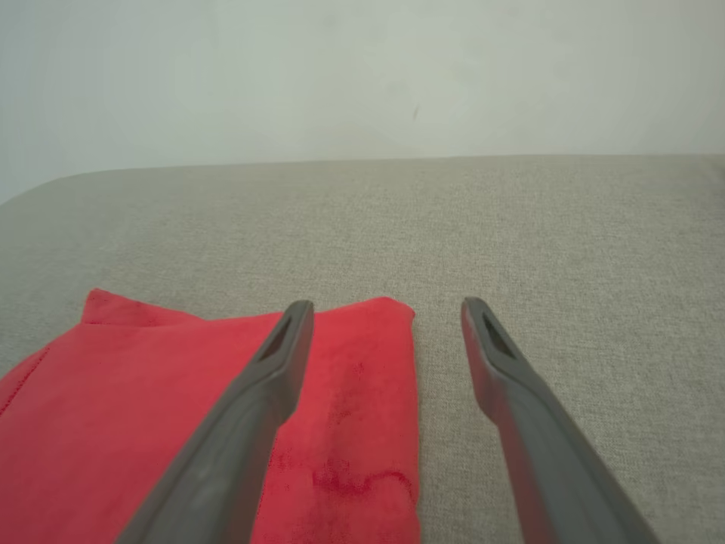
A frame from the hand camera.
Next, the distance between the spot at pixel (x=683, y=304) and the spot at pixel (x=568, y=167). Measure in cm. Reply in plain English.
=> Straight-line distance, the spot at pixel (x=683, y=304) to the spot at pixel (x=568, y=167): 18.4 centimeters.
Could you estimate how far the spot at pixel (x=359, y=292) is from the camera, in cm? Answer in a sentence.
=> The depth of the spot at pixel (x=359, y=292) is 23.1 centimeters.
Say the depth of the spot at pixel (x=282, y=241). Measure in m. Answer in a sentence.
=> The camera sees the spot at pixel (x=282, y=241) at a depth of 0.290 meters.
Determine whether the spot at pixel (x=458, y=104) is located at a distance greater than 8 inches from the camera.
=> yes
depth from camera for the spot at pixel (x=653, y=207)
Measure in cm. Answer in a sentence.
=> The spot at pixel (x=653, y=207) lies at roughly 25.3 centimeters from the camera.
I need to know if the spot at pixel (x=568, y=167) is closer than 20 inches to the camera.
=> yes
